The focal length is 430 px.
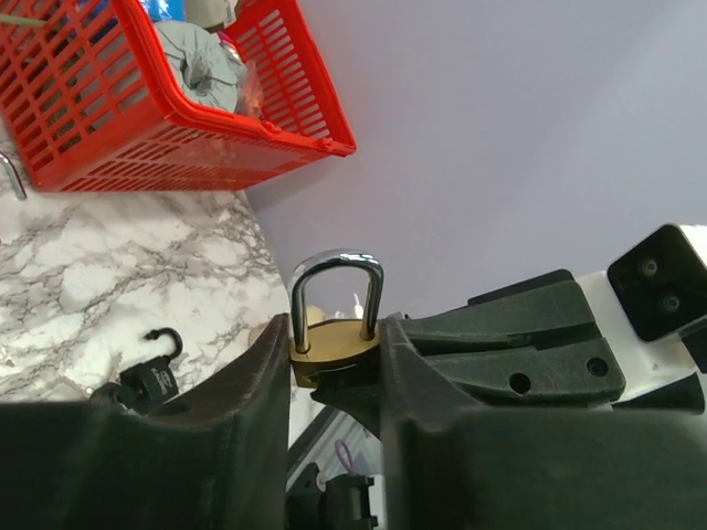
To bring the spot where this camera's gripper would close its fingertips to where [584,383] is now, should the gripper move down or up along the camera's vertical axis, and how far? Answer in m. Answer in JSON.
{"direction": "down", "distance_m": 0.025}

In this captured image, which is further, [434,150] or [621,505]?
[434,150]

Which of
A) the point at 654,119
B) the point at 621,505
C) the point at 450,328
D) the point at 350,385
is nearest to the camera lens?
the point at 621,505

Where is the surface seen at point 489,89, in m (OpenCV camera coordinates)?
(0.217, -0.294, 0.701)

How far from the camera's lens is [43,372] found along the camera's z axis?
0.410 m

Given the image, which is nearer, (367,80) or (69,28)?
(69,28)

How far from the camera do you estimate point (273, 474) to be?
9.1cm

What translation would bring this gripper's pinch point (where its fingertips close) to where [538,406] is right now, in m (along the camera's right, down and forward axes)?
(0.076, 0.034, 0.016)

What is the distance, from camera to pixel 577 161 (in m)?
0.674

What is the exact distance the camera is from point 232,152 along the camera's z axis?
541 millimetres

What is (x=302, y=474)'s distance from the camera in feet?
2.258

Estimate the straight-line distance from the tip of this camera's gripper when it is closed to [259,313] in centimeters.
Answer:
62.1

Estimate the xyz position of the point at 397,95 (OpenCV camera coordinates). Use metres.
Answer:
(0.071, -0.306, 0.755)

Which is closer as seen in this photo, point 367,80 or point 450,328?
point 450,328

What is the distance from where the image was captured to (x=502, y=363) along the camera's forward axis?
16.9 centimetres

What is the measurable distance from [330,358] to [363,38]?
29.90 inches

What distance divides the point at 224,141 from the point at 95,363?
0.279 metres

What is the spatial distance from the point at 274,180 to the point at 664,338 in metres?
0.771

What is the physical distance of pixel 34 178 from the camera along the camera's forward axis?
0.452 metres

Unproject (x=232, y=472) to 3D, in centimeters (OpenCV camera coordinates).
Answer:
(-1.8, 3.0, 6.3)

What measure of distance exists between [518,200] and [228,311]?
50.5 centimetres

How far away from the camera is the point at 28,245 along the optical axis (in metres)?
0.439

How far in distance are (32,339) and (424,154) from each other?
0.615 meters

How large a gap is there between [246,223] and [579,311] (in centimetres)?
70.4

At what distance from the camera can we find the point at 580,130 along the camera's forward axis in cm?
66.5

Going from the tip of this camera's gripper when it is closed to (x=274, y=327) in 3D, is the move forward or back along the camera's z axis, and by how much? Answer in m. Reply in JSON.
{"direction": "back", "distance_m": 0.020}

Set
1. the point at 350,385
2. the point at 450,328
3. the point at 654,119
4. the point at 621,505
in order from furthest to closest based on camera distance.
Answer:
the point at 654,119
the point at 450,328
the point at 350,385
the point at 621,505
